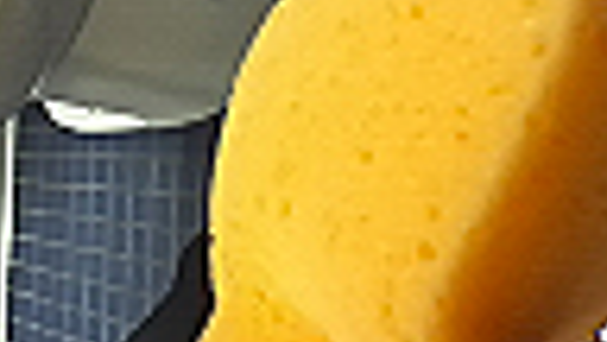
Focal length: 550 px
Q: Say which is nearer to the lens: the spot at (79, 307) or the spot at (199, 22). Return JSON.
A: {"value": "spot at (199, 22)"}
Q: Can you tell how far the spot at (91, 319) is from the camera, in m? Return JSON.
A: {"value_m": 0.944}
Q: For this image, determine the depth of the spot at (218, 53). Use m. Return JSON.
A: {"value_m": 0.672}
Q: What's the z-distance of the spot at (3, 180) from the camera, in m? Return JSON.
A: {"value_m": 1.100}
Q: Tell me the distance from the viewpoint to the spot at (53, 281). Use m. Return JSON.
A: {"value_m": 1.009}
